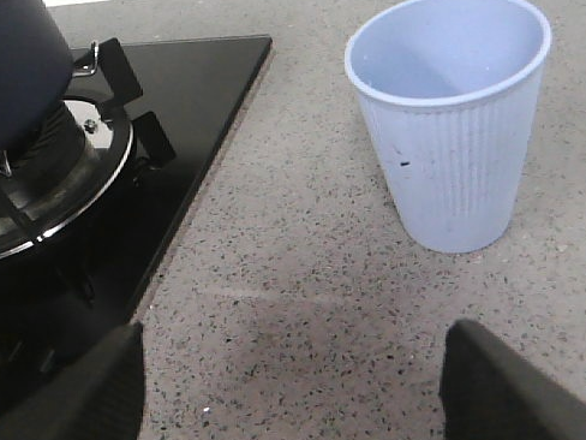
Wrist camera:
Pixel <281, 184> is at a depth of 37.4 cm.
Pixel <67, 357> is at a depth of 31.4 cm.
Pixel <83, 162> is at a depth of 41.7 cm.
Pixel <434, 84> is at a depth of 29.9 cm.
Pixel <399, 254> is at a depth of 31.3 cm.
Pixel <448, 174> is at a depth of 25.2 cm.
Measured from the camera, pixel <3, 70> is 33.3 cm away.
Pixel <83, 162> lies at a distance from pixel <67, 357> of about 15.5 cm.
